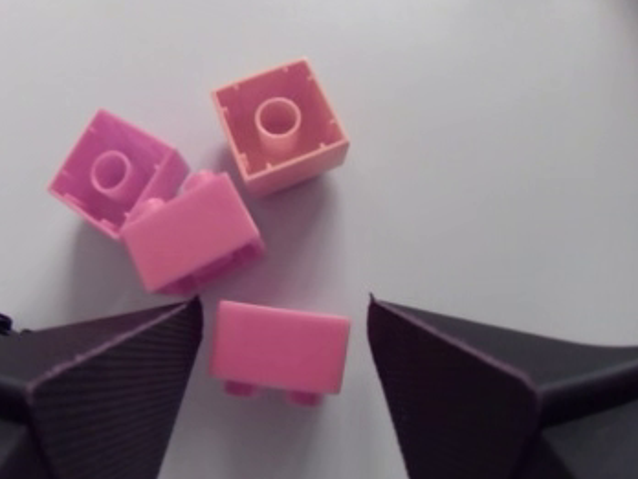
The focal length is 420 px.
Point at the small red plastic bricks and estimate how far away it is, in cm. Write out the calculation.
Location: (283, 345)
Opposite edges: (213, 341), (346, 359)
Size in the image = sqrt((346 - 213)**2 + (359 - 341)**2) = 134 px
Actual size ~ 3.2 cm
Distance from the camera = focal length * actual size / size in the image = 420 * 3.2 / 134 = 10.0 cm
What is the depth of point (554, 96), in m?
0.143
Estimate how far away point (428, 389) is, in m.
0.070
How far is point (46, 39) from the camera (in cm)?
15.7
